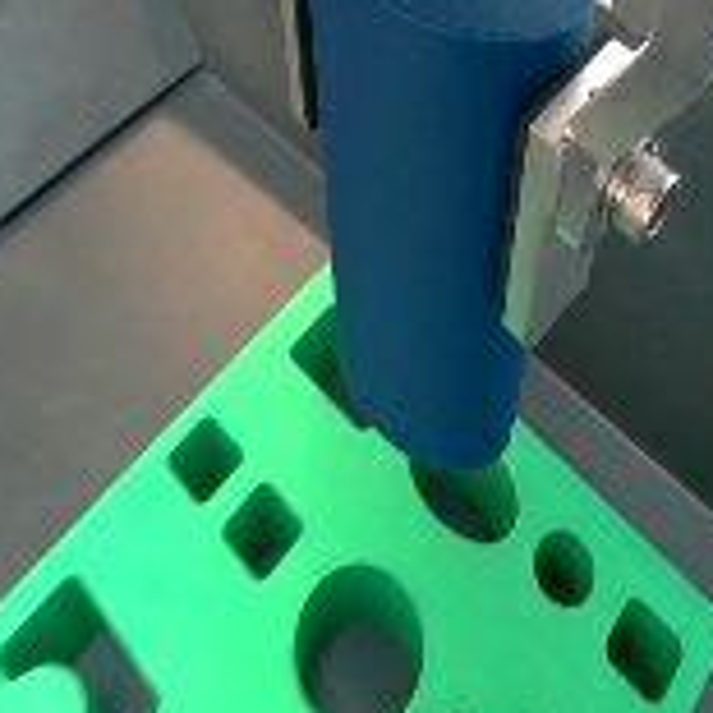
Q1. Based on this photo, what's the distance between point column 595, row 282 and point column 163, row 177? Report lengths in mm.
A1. 284mm.

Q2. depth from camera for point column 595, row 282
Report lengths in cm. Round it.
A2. 37cm.

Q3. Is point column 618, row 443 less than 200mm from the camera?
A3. No.

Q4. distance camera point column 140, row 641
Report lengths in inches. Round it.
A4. 12in.

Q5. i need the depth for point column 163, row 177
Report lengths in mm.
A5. 483mm.

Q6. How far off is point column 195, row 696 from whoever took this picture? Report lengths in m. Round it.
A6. 0.29m.

